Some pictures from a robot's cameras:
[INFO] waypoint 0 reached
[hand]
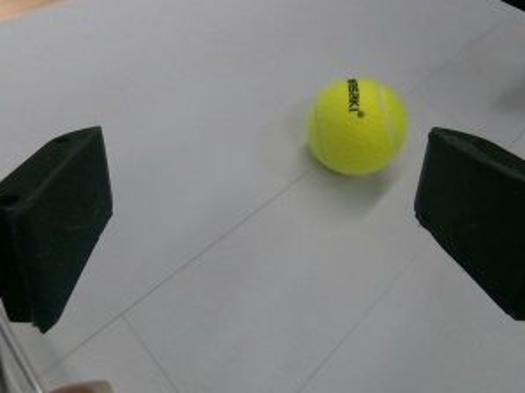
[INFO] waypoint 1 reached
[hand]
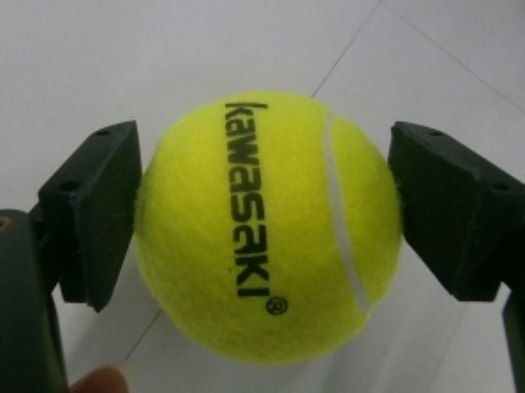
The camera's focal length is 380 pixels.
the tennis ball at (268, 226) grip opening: 0.053 m
